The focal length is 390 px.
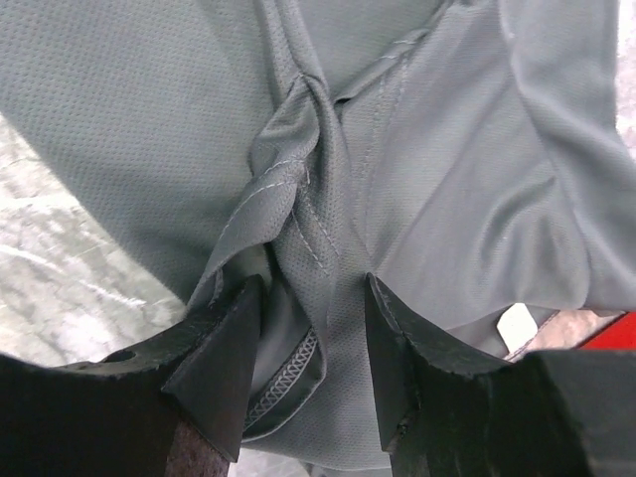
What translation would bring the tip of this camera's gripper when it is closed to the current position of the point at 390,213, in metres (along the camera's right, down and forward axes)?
(0.031, -0.028, 0.008)

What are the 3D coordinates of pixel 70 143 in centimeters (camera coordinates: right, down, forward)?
(-7.1, -2.6, 10.7)

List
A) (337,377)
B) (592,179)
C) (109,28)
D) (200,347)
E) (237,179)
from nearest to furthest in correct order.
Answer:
(200,347) < (109,28) < (237,179) < (337,377) < (592,179)

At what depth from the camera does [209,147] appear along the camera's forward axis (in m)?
0.127

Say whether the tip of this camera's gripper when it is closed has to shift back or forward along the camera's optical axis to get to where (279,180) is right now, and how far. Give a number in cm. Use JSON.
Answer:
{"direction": "back", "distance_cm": 3.0}

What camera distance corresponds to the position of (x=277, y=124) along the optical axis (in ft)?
0.429

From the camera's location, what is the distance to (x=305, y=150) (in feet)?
0.404

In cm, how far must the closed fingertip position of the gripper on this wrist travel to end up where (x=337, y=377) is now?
4.1

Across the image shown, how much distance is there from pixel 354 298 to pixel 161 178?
0.081 meters

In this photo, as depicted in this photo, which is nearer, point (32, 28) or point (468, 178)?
point (32, 28)

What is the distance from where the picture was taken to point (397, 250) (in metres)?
0.171

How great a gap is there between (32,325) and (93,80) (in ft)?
0.261

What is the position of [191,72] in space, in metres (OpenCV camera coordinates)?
(-0.041, -0.050, 0.118)

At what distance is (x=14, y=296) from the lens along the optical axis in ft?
0.392

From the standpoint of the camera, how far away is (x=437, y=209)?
17.4 centimetres

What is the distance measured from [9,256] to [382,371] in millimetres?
114

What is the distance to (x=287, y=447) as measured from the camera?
0.164m

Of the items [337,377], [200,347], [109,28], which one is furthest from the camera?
[337,377]

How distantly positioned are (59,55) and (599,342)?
0.335 meters

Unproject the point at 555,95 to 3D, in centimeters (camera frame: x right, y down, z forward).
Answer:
(10.4, -6.4, 17.5)

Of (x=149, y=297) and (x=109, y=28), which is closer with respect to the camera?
(x=109, y=28)

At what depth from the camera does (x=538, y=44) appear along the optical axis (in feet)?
0.536

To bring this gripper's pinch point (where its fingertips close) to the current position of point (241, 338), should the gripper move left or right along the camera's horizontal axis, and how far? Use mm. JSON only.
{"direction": "left", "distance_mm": 19}

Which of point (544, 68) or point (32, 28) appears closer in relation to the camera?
point (32, 28)

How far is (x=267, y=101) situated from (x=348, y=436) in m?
0.137

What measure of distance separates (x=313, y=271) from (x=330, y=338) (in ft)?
0.118

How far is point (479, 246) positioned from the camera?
19.1 cm
